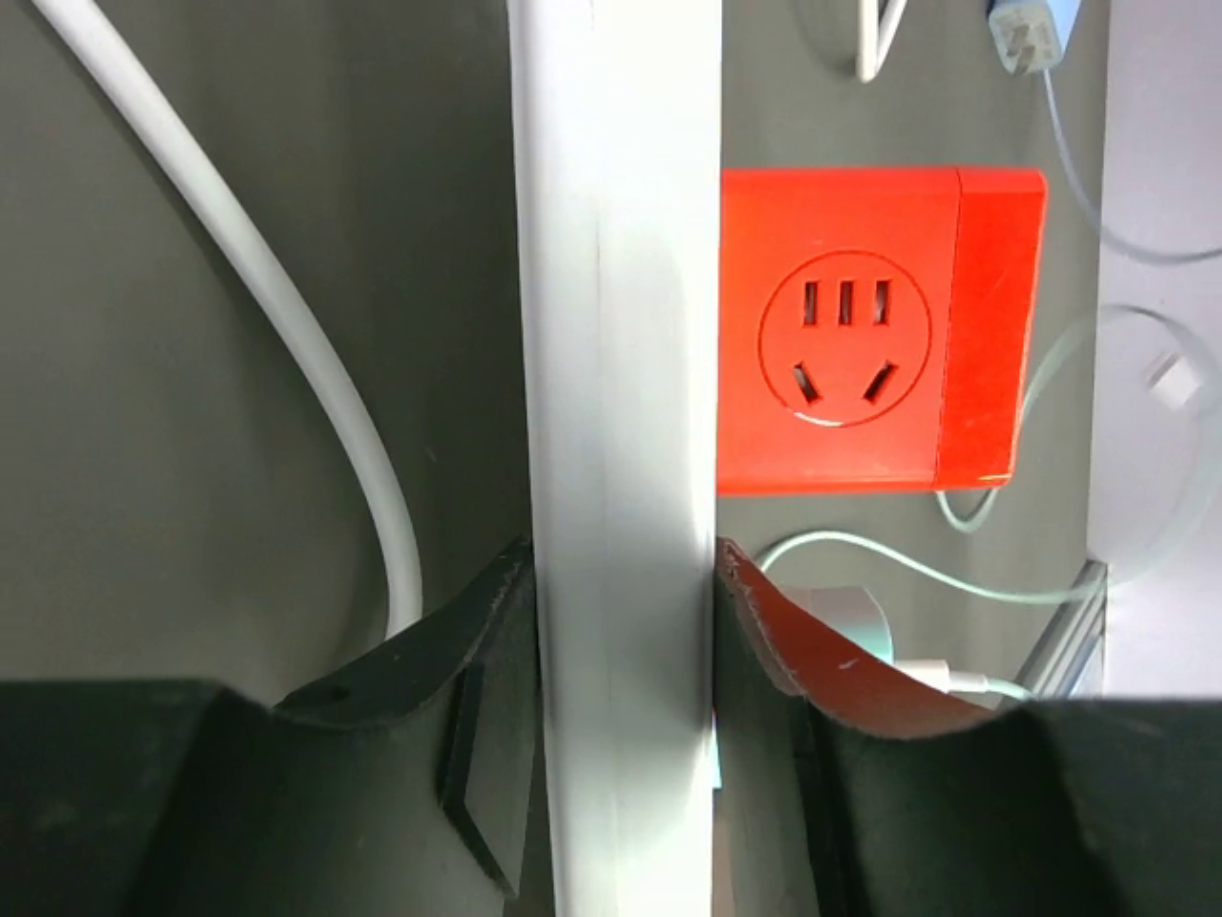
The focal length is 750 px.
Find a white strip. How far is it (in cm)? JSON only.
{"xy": [617, 77], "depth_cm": 10.1}
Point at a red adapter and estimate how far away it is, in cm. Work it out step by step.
Position in the image: (881, 285)
Edges: (882, 169), (882, 490)
Apparent span = 490 − 169 = 321 px
Actual span ≈ 5.7 cm
Distance = focal length × actual span / apparent span = 750 × 5.7 / 321 = 13.3 cm
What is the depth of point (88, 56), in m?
0.113
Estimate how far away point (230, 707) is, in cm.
3.9
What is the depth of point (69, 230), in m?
0.116
